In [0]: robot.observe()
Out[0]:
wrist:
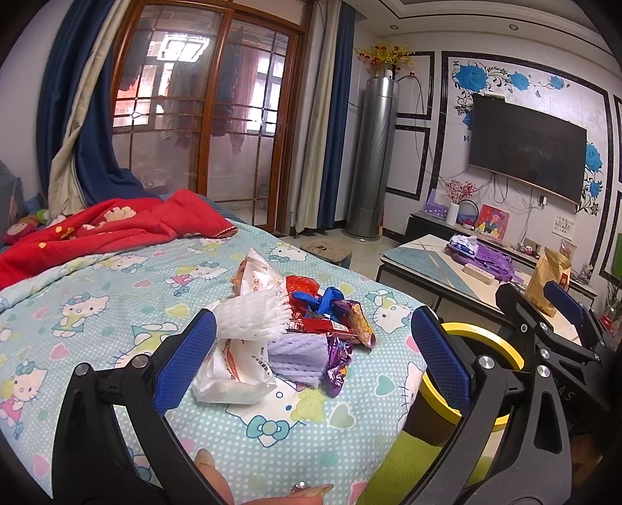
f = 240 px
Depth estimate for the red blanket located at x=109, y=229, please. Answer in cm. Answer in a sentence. It's 42.8 centimeters away.
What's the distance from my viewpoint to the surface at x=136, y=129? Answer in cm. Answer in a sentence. The depth is 122.9 centimeters.
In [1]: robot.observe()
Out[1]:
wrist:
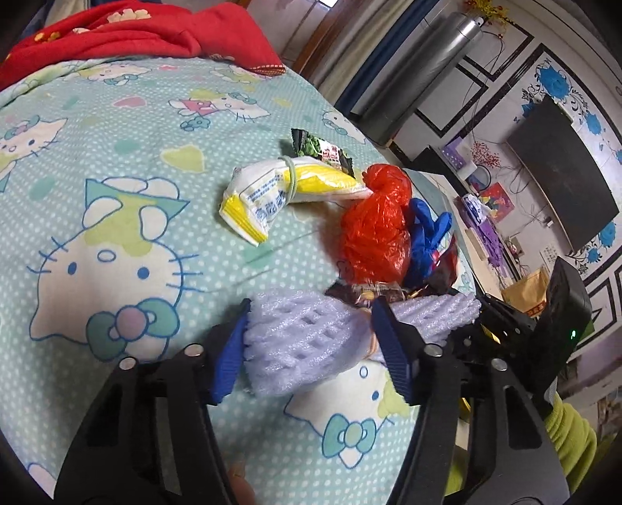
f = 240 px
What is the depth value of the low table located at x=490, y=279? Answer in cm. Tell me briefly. Somewhere near 81.7 centimeters.
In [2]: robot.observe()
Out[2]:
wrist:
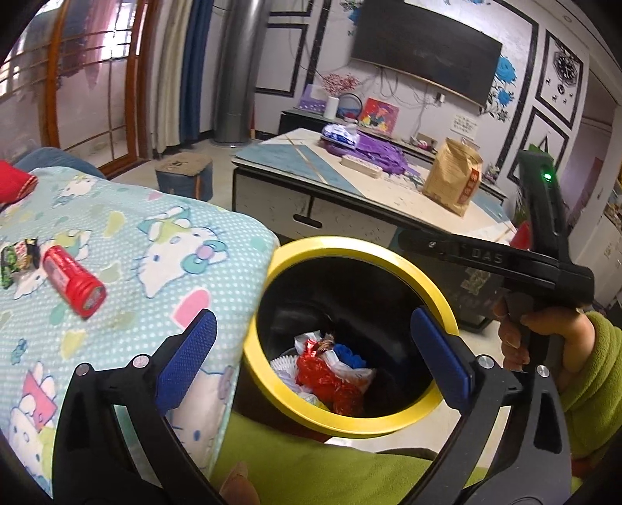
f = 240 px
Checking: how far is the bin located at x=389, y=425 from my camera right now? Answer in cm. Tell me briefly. Roughly 15.9 centimeters.
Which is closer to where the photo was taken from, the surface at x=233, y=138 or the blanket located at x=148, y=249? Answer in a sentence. It's the blanket located at x=148, y=249.
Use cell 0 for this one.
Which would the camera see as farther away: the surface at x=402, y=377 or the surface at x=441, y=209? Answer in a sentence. The surface at x=441, y=209 lies farther out.
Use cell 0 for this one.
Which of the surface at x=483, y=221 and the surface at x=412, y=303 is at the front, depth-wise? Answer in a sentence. The surface at x=412, y=303 is in front.
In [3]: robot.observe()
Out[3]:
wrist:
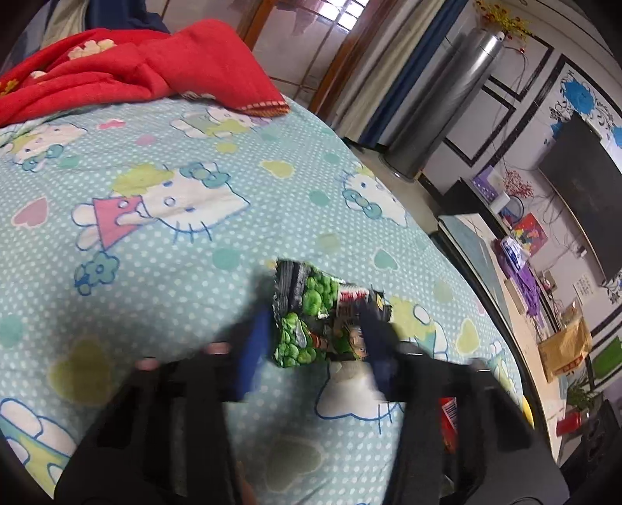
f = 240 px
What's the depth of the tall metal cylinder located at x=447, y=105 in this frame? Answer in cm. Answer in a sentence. Its depth is about 156.5 centimeters.
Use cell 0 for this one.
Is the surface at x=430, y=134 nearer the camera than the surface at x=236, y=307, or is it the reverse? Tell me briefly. The surface at x=236, y=307, I think.
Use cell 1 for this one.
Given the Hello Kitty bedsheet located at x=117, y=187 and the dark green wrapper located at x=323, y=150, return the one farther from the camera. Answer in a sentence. The dark green wrapper is the more distant one.
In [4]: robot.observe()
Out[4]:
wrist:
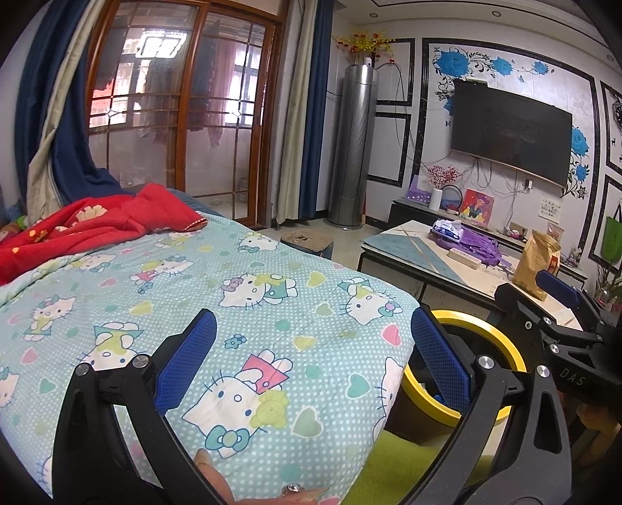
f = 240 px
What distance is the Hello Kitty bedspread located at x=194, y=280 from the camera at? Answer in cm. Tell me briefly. 35.7 centimeters.
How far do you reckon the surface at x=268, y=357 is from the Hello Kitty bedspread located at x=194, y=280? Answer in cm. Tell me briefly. Around 19.8 centimeters.
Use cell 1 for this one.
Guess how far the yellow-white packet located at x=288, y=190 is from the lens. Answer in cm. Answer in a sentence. I'd estimate 15.5 centimeters.
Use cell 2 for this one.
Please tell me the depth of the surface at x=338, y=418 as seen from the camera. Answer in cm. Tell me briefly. Roughly 16.4 centimeters from the viewpoint.
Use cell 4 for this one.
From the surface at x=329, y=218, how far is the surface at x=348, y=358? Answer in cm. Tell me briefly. About 245.5 centimeters, straight-line.
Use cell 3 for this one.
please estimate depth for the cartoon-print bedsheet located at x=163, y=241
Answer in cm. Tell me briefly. Approximately 11.8 centimeters.
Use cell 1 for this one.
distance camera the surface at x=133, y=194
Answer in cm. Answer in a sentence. The camera is 11.7 centimeters from the surface at x=133, y=194.
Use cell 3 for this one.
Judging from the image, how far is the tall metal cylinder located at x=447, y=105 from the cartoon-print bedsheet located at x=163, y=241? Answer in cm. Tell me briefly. About 229.2 centimeters.
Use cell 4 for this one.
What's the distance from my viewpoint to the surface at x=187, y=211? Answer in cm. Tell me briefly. Depth: 53.6 centimeters.
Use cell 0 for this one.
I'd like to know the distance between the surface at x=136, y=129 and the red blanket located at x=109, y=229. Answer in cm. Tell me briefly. ~137.4 centimeters
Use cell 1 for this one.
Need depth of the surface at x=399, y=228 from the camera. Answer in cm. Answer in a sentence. I'd estimate 16.9 centimeters.
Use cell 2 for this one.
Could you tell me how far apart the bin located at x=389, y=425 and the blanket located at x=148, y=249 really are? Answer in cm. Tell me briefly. Around 27.3 centimeters.
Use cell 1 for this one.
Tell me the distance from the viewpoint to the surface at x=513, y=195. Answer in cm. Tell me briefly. 158.5 centimeters.
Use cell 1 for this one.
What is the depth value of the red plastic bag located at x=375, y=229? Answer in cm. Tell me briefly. Somewhere near 15.7 centimeters.
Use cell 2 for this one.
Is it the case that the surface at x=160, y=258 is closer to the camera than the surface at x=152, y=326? no
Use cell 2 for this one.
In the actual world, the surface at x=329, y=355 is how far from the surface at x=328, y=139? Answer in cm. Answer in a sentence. The distance is about 88.5 centimeters.
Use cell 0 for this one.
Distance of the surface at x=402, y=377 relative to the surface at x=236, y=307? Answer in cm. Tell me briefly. Roughly 21.4 centimeters in a straight line.
